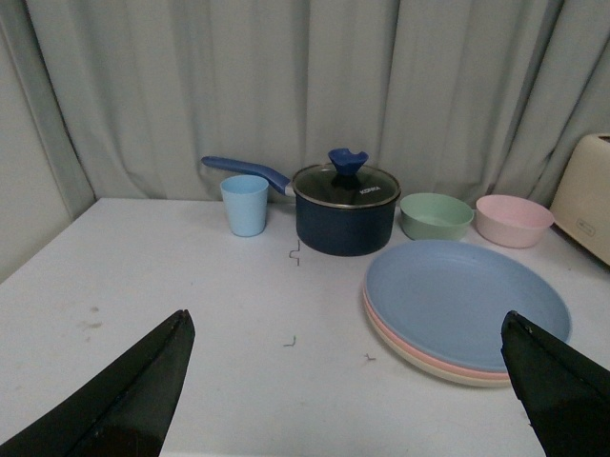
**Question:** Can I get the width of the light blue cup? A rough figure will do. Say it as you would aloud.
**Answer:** Six centimetres

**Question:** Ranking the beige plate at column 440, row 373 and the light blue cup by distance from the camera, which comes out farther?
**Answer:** The light blue cup

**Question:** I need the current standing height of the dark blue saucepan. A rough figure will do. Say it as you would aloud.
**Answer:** Thirteen centimetres

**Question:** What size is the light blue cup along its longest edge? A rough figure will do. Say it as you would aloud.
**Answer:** Ten centimetres

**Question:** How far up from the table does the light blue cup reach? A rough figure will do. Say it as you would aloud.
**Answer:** Eight centimetres

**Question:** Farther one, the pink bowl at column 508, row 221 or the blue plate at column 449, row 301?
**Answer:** The pink bowl

